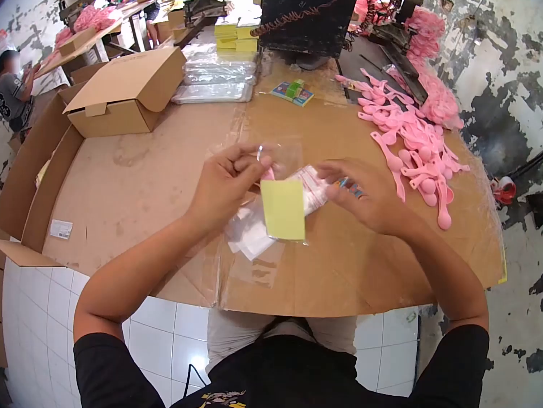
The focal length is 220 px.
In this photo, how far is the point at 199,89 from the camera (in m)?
0.501

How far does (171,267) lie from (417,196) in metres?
0.487

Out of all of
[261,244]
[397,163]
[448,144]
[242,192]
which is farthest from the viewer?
[448,144]

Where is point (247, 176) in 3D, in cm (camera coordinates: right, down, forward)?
(-3.1, -3.5, 28.0)

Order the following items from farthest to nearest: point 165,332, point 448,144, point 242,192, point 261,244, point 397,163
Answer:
point 165,332, point 448,144, point 397,163, point 261,244, point 242,192

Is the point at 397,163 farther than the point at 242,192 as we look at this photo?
Yes

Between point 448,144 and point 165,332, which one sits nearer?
point 448,144

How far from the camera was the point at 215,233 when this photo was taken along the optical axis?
0.346m

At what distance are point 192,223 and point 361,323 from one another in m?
1.193

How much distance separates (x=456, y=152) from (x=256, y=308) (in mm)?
677

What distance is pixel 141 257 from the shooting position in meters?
0.261

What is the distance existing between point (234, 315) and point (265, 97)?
53.7 centimetres

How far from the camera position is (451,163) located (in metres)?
0.432

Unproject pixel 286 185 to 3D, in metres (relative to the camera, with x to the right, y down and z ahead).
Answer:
(0.020, -0.024, 0.295)

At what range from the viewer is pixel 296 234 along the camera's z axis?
1.041 ft

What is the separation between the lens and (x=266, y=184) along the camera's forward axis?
304mm

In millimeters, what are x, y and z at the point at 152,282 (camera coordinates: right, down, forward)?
(-174, 113, 275)

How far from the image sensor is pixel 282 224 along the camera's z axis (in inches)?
12.55

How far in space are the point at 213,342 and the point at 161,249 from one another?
1.239 feet

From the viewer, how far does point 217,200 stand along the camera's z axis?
27.5 centimetres

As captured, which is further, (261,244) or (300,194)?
(261,244)

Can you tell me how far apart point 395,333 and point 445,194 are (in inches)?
42.17

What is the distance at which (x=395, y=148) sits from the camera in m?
0.454
